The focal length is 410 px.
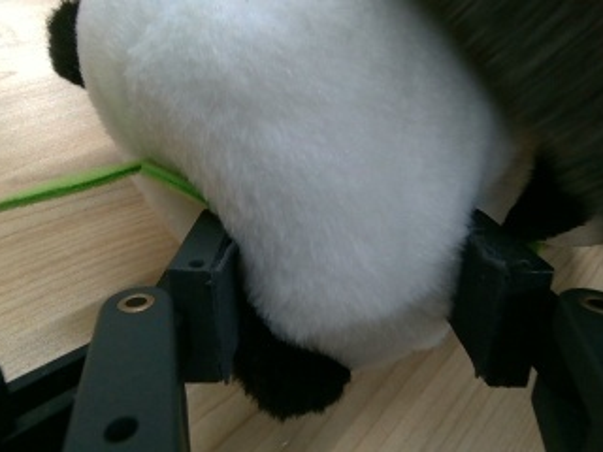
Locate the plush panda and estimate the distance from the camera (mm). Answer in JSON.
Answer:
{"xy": [304, 149], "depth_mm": 87}

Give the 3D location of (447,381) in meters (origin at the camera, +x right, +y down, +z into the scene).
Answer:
(0.054, 0.058, 0.152)

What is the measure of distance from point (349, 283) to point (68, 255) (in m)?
0.101

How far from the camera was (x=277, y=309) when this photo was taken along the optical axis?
92 millimetres

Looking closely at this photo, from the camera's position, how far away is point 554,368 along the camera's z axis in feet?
0.226

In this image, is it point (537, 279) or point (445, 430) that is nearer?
point (537, 279)

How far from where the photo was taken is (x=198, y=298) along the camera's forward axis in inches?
2.88

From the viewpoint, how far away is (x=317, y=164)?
87 millimetres

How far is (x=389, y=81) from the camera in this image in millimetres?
87

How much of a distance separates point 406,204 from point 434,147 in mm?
14

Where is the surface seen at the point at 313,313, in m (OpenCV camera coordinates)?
(0.003, 0.020, 0.096)

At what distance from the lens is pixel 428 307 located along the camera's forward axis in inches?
3.63

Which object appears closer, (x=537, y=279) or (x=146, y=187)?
(x=537, y=279)

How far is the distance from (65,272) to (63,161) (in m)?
0.050

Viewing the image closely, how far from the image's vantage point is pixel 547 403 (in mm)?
70

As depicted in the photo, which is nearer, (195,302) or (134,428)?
(134,428)

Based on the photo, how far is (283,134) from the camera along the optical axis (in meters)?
0.087
